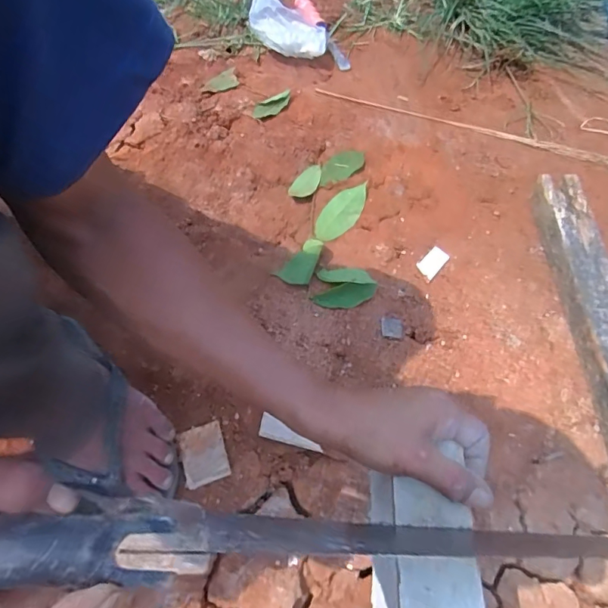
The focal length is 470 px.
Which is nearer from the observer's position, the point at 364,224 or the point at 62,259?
the point at 62,259

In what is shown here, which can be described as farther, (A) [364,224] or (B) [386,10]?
(B) [386,10]

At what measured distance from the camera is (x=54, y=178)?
0.264 meters

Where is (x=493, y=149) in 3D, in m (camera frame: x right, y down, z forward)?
(0.314, -0.260, 0.757)

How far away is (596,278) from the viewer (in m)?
0.596

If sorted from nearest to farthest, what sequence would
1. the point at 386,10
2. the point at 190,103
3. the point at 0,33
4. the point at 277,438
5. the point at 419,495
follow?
the point at 0,33, the point at 419,495, the point at 277,438, the point at 190,103, the point at 386,10

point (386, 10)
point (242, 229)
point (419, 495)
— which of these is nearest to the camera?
point (419, 495)

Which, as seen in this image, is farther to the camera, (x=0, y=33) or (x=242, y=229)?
(x=242, y=229)

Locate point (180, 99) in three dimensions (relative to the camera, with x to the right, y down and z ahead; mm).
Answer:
(-214, -356, 770)

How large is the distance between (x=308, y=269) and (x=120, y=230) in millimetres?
318

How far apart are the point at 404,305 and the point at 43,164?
474 millimetres

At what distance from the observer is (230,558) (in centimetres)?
51.6

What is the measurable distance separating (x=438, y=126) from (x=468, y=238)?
231 mm

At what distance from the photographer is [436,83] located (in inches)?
32.32

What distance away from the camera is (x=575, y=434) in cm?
57.6

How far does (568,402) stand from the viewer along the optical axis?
1.933 ft

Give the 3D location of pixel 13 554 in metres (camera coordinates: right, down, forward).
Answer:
(-0.131, 0.110, 0.228)

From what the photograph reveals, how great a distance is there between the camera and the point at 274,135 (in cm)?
71.8

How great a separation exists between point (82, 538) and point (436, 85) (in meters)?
0.851

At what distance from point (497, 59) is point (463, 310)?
51.8cm

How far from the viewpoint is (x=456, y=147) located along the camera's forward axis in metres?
0.754

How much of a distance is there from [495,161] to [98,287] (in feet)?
2.140

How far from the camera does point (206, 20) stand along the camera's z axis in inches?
33.80
